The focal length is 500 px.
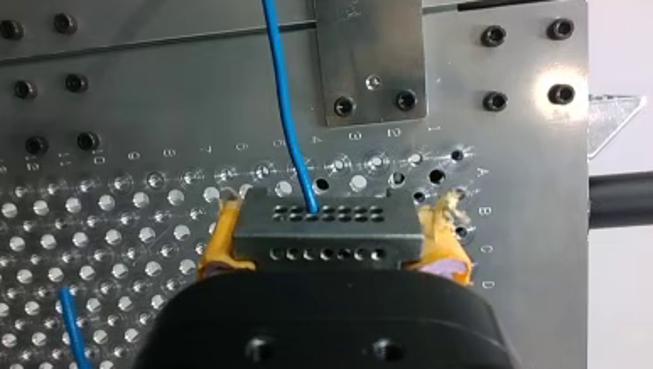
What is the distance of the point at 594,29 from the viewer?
0.27m

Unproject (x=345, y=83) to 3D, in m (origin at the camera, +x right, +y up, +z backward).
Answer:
(0.009, 0.050, -0.251)

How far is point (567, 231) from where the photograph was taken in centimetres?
25.7

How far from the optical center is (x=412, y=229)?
0.11 metres

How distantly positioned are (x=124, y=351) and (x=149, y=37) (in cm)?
18.3

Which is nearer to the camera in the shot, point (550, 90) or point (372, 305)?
point (372, 305)

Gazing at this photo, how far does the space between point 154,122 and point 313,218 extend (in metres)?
0.18

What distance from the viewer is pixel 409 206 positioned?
0.405ft

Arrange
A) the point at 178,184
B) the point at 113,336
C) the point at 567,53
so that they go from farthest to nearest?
the point at 113,336, the point at 178,184, the point at 567,53

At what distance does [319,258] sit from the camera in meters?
0.12

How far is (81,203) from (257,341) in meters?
0.24

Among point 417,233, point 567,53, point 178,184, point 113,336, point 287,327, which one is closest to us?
point 287,327

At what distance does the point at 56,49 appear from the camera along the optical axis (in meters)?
0.27

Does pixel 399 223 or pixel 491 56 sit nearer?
pixel 399 223

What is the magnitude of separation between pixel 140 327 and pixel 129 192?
0.08 meters

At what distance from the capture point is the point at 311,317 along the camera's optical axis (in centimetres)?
7.9

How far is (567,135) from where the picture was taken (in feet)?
0.81

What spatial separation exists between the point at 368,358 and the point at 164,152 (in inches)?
8.91

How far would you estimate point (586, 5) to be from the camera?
235mm

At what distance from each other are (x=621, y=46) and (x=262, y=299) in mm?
268

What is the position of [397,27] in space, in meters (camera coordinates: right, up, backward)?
(0.034, 0.075, -0.243)

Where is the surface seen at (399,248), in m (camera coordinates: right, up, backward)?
(0.016, -0.014, -0.114)
